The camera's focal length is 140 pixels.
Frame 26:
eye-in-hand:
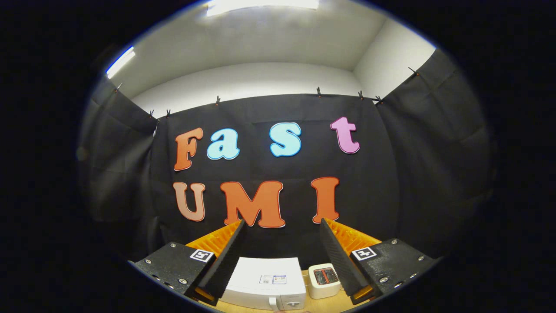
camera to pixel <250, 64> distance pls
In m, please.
Around 1.91 metres.
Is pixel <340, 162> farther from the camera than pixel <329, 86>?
No.
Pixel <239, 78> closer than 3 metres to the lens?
Yes.
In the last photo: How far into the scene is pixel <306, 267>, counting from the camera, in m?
Around 0.58 metres.
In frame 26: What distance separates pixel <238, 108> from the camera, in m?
Around 0.88 metres.
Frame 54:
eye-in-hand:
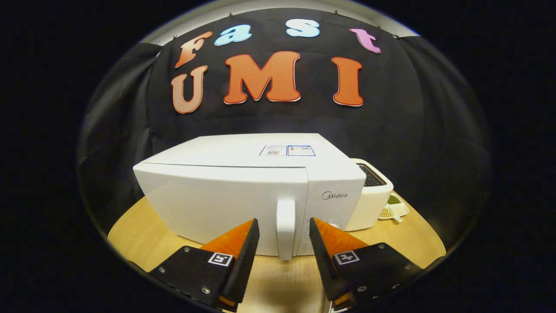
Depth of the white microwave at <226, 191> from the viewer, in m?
Around 0.16 metres.
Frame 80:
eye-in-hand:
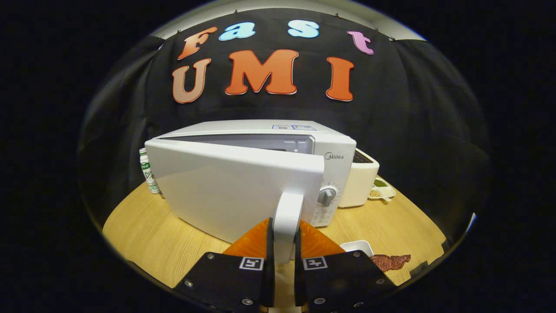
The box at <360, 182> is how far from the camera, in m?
Around 0.33 metres.
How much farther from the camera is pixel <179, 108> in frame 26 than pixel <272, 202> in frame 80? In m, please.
1.53 metres.
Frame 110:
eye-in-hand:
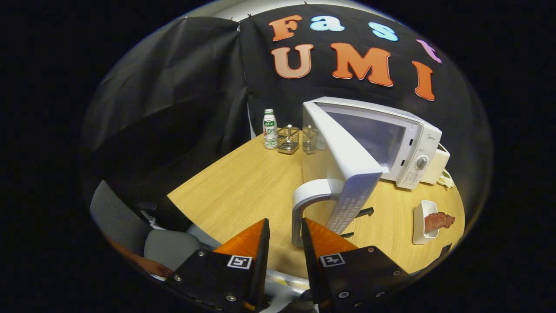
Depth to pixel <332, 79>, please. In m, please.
Around 0.65 metres.
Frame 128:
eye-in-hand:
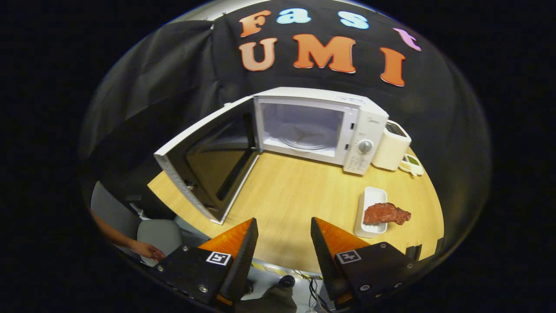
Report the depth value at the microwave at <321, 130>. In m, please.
Around 0.59 metres.
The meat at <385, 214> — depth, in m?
Around 0.23 metres.
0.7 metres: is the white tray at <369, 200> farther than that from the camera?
No.
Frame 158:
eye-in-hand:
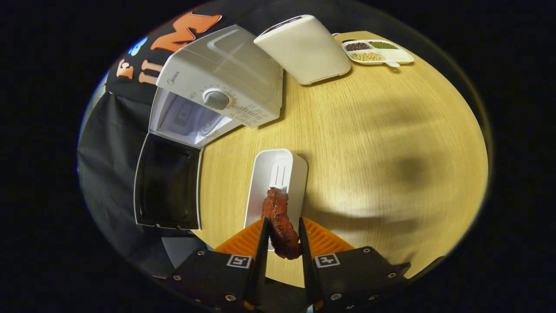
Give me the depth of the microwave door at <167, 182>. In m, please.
Around 0.35 metres.
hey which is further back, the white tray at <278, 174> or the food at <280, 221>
The white tray.
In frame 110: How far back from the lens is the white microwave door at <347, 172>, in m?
Around 0.09 metres.
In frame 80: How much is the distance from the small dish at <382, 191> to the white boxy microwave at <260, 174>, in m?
Around 0.50 metres.
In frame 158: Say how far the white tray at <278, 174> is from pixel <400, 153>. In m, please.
Around 0.19 metres.
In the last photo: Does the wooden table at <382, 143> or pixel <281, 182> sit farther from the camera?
Pixel <281, 182>.
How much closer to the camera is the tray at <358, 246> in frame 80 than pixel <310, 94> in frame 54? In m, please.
0.30 metres.
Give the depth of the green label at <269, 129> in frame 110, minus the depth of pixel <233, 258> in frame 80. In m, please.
0.54 metres.
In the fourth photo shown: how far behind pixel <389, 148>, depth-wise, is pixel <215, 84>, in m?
Around 0.31 metres.
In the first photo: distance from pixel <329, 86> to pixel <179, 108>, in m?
Around 2.41 metres.
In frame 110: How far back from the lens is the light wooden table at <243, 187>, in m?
Around 0.43 metres.
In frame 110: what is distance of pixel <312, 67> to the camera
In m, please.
Around 0.65 metres.
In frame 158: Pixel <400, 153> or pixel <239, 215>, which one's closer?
Pixel <400, 153>.
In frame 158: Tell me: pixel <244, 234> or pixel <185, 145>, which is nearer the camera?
Pixel <244, 234>.
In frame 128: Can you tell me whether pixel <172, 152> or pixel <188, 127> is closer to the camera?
Pixel <172, 152>.
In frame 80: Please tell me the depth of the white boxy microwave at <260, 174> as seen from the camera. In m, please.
Around 0.13 metres.
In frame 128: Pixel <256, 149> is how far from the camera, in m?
Around 0.51 metres.
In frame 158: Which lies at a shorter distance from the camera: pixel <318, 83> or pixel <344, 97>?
Pixel <344, 97>.
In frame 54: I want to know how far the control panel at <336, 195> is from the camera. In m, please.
Around 0.16 metres.
